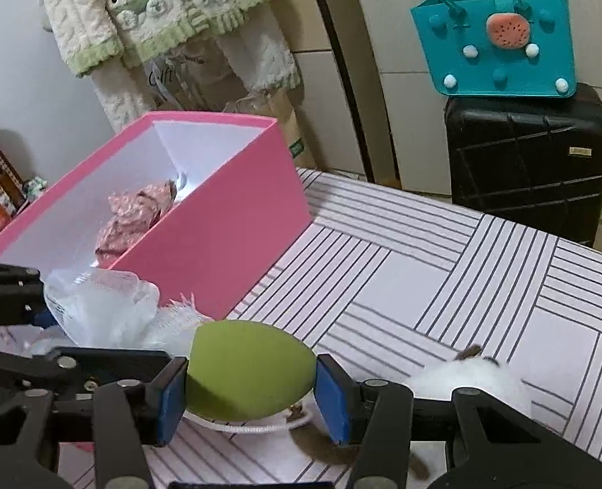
the spot at [193, 7] distance from lens: 0.86 meters
more distant: the striped tabletop located at [511, 287] or the spot at [91, 42]: the spot at [91, 42]
the pink box located at [222, 224]–the striped tabletop located at [511, 287] distance: 0.22 meters
